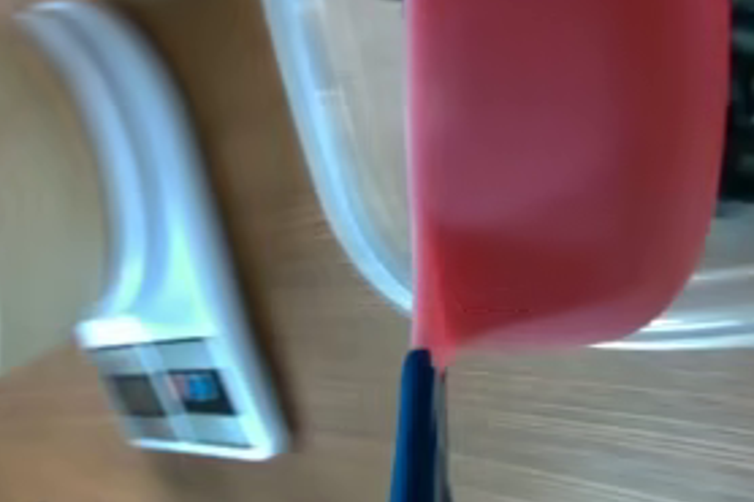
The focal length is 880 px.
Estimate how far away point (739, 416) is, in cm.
23.2
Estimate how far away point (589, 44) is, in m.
0.11
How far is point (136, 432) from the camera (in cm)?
48.8
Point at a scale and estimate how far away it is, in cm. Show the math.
Position in the image: (164, 335)
Opposite edges: (61, 1), (203, 454)
Size in the image = sqrt((203 - 61)^2 + (454 - 1)^2) = 475 px
Physical size: about 21.5 cm
Distance from the camera = focal length * physical size / size in the image = 880 * 21.5 / 475 = 39.8 cm
